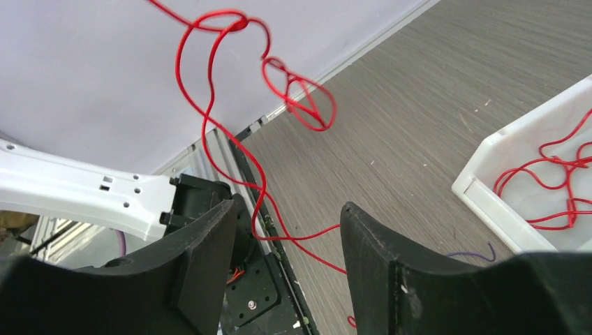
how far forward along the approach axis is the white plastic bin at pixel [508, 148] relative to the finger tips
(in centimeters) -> ~12.2 centimeters
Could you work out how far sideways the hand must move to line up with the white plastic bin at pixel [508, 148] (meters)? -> Right 0.214 meters
